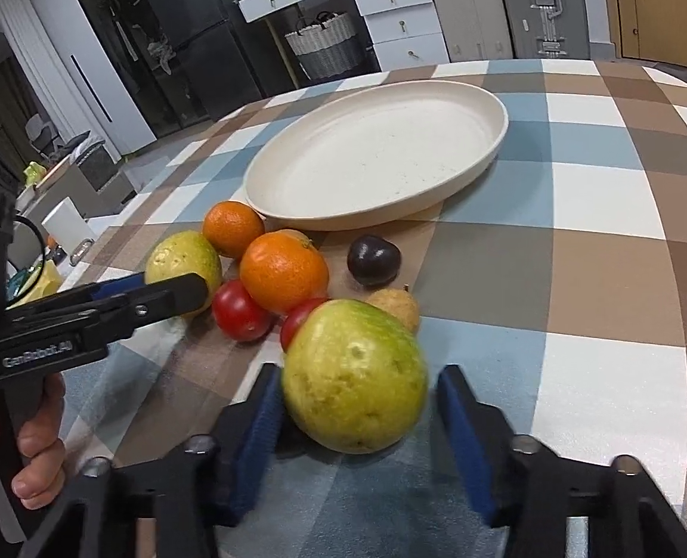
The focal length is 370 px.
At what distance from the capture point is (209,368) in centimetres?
19.2

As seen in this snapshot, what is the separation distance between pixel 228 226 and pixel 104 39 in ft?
10.729

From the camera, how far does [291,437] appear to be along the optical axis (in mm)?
140

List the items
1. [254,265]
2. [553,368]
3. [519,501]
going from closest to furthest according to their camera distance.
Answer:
[519,501] → [553,368] → [254,265]

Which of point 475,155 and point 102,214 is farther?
point 102,214

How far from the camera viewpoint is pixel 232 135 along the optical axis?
0.484 m

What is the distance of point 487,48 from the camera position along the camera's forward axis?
1333mm

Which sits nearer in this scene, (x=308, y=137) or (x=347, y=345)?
(x=347, y=345)

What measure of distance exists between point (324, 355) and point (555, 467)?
0.072 meters

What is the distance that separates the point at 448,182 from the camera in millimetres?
186

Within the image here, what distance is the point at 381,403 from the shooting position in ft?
0.340

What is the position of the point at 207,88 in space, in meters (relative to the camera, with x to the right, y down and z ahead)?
(-0.911, -1.256, 2.064)

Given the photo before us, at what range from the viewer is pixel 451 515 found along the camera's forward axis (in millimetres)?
104

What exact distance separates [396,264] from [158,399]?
15.8 cm

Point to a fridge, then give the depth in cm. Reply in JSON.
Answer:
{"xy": [187, 28], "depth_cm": 170.6}

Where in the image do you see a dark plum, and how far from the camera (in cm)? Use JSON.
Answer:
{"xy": [373, 261], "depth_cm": 17.8}

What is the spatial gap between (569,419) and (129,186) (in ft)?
6.992

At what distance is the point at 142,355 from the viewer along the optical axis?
0.727ft

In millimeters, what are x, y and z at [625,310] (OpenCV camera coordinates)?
(125, 14, 127)
